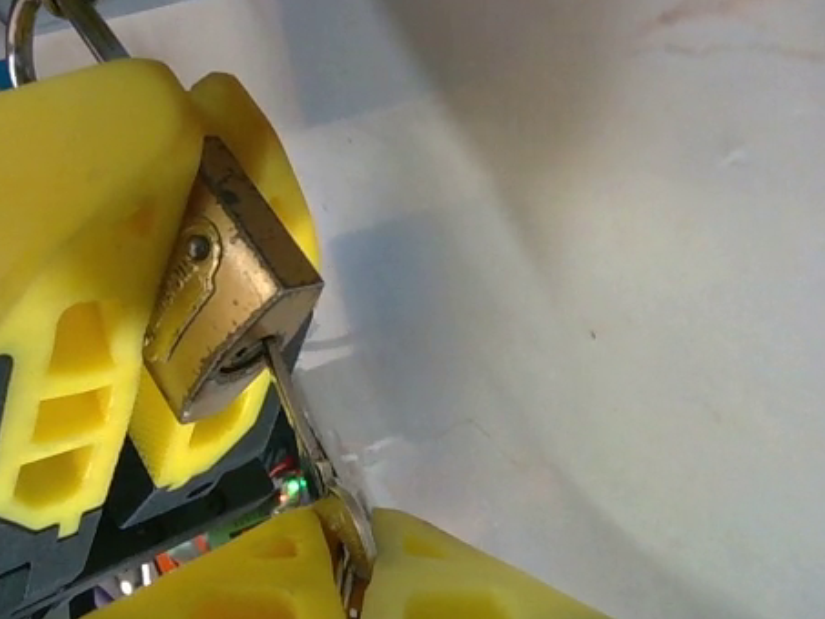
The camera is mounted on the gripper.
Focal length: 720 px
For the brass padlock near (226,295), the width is 19 mm.
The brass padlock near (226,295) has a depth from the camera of 85 mm.
